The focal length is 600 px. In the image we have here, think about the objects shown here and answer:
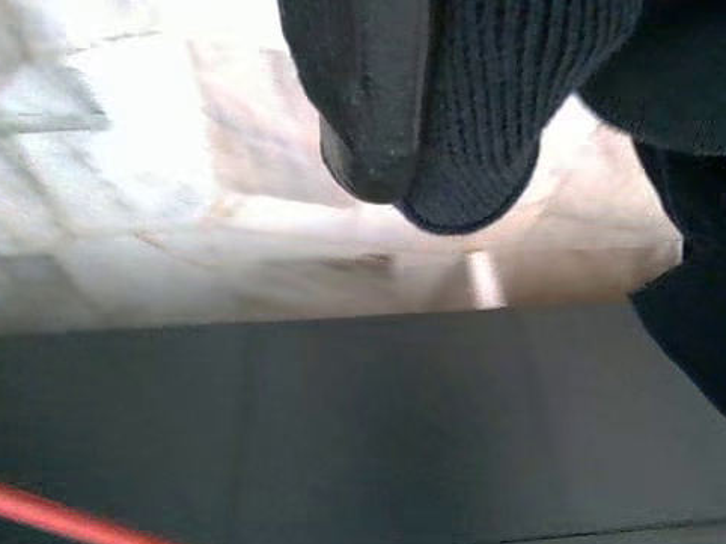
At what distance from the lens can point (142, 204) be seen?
3.057ft

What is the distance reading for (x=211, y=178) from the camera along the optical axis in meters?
0.91

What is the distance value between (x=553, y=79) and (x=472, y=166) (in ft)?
0.05

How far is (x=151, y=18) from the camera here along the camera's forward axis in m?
0.75

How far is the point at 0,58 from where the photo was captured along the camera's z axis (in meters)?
0.77

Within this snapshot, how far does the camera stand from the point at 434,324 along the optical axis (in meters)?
0.88

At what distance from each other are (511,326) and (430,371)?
0.482ft

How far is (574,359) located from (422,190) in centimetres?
80.6

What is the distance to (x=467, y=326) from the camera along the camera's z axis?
875 millimetres

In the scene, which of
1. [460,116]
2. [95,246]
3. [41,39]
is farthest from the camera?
[95,246]

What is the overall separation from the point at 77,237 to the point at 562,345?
2.476ft

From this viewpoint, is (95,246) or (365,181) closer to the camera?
(365,181)

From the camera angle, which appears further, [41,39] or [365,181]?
[41,39]

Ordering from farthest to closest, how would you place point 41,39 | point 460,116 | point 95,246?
point 95,246 > point 41,39 > point 460,116

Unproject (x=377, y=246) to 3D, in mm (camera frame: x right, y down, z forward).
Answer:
(24, -43, 1015)

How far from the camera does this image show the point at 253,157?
889 mm

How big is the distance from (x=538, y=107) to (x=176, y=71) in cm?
82.2

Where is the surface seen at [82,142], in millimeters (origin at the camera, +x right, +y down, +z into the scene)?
(-393, -182, 860)

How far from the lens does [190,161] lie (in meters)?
0.89

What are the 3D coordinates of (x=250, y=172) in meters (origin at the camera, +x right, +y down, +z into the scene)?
(-0.167, -0.148, 0.904)

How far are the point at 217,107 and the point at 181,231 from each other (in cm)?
22.5

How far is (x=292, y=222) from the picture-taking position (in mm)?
968

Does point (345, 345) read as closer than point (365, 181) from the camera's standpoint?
No
